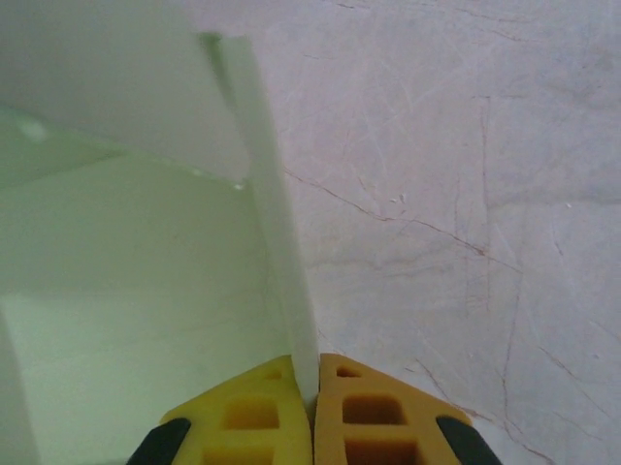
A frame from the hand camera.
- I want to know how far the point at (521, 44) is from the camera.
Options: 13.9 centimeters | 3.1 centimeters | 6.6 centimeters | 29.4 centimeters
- 13.9 centimeters
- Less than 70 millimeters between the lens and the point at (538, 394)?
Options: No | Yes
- No
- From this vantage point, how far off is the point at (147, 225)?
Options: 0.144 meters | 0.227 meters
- 0.144 meters
